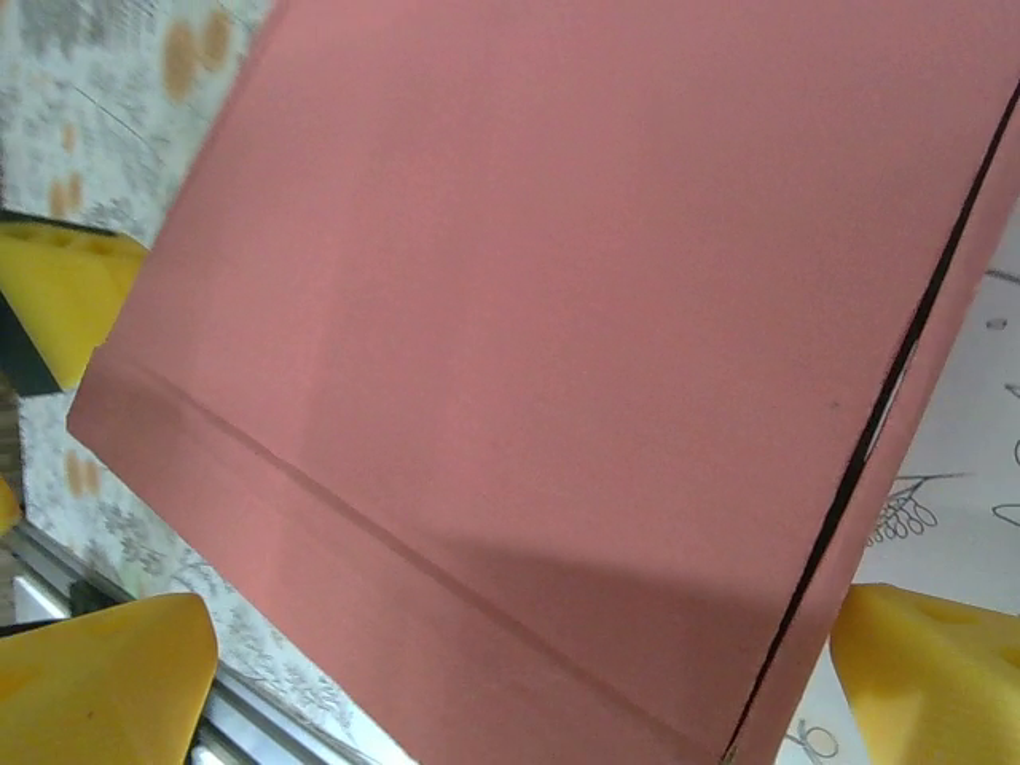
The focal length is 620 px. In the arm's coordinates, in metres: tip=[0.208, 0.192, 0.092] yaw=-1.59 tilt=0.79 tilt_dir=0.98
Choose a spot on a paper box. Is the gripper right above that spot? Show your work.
Paper box: at (529, 314)
Going straight down, the gripper lands at: (539, 610)
Gap right in the image ≈ -0.013 m
Gap up in the image ≈ 0.047 m
Image right, in the arm's axes = (cos(yaw), sin(yaw)) = (cos(-1.59), sin(-1.59)) = (-0.019, -1.000)
Image up, in the arm's axes = (-sin(yaw), cos(yaw)) = (1.000, -0.019)
Move = gap right × image right + gap up × image up = -0.013 × (-0.019, -1.000) + 0.047 × (1.000, -0.019) = (0.047, 0.012) m
Target = tip + move = (0.208, 0.192) + (0.047, 0.012) = (0.255, 0.204) m
Distance to move = √(0.047² + 0.012²) = 0.049 m
Lined up (within 0.02 m)? 0.049 ≥ 0.02, so no
